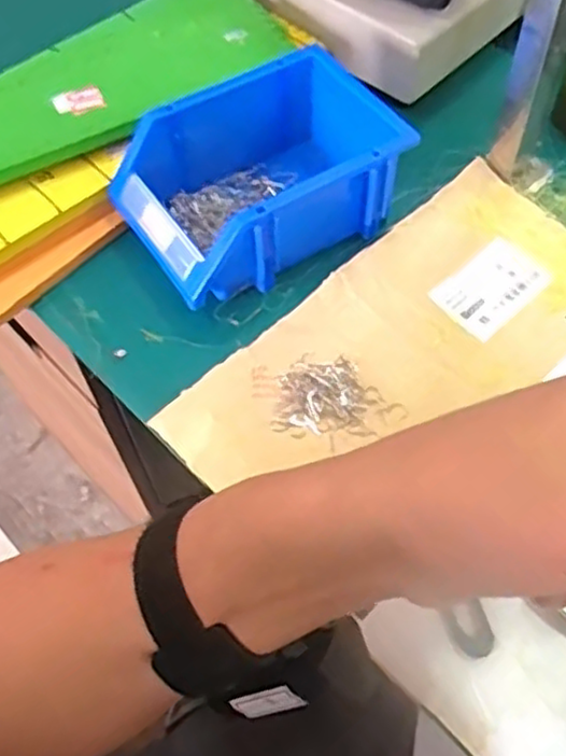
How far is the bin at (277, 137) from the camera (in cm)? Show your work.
Opposite edges: (138, 238), (389, 106)
Real size ≈ 19.3 cm
Size in the image = √((389 - 138)² + (238 - 106)²) = 284 px
Focal length ≈ 750 px
Depth = focal length × real size / size in the image = 750 × 19.3 / 284 = 51.0 cm
